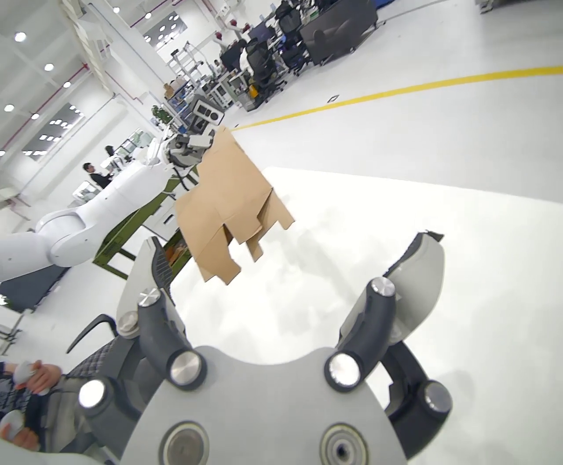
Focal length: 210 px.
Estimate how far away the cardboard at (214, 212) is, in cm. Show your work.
Actual span ≈ 15.3 cm
Opposite edges: (183, 236), (263, 175)
Span in pixels = sqrt((263 - 183)^2 + (236 - 175)^2) = 101 px
Distance = focal length * actual span / span in pixels = 210 * 15.3 / 101 = 31.8 cm
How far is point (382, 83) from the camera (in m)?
1.918
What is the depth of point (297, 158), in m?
2.003
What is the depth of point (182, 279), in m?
0.699
